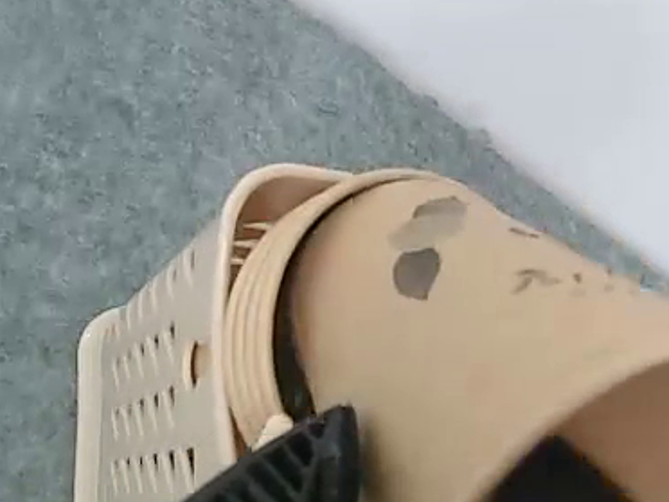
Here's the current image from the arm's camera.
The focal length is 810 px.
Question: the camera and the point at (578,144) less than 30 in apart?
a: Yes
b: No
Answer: a

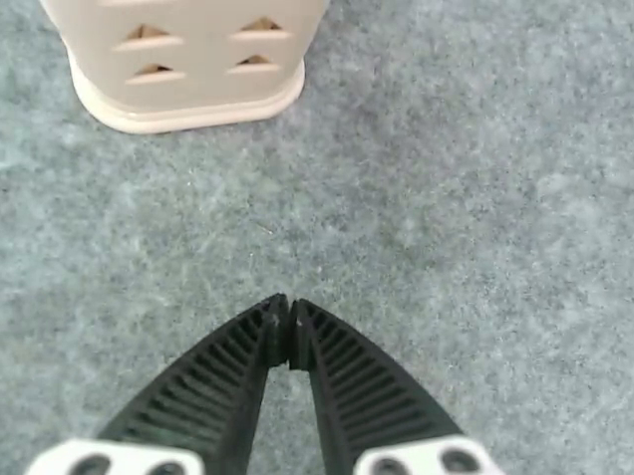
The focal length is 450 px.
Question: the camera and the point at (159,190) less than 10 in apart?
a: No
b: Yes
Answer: b

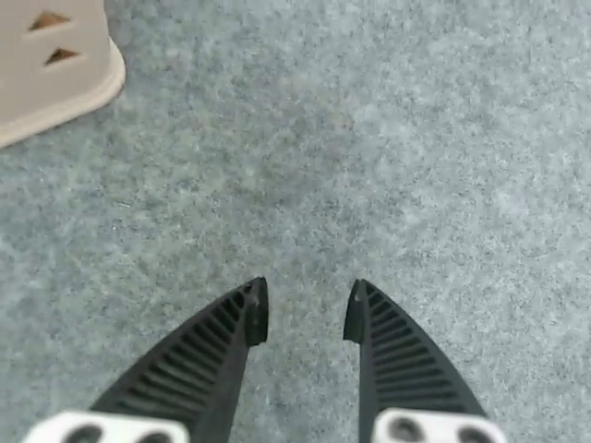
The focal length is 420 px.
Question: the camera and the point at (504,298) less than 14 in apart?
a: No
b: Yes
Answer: b

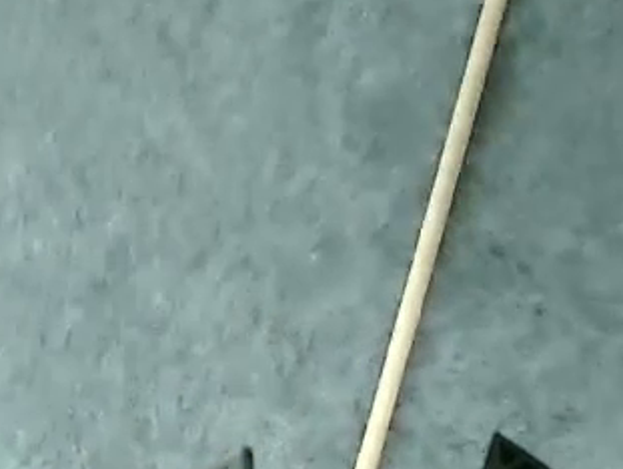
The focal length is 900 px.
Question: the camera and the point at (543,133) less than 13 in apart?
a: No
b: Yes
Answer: b

